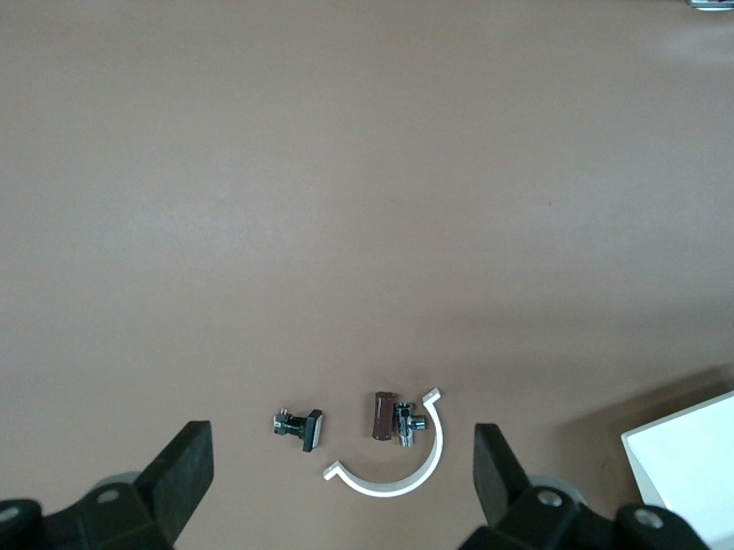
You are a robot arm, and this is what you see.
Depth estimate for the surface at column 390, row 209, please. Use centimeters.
61.5
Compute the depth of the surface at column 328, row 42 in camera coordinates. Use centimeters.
60.2
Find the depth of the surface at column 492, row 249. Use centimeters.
62.0
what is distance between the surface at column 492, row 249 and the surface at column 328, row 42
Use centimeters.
36.1
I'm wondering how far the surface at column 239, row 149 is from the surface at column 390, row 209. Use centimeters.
22.3
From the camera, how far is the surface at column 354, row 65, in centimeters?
60.4
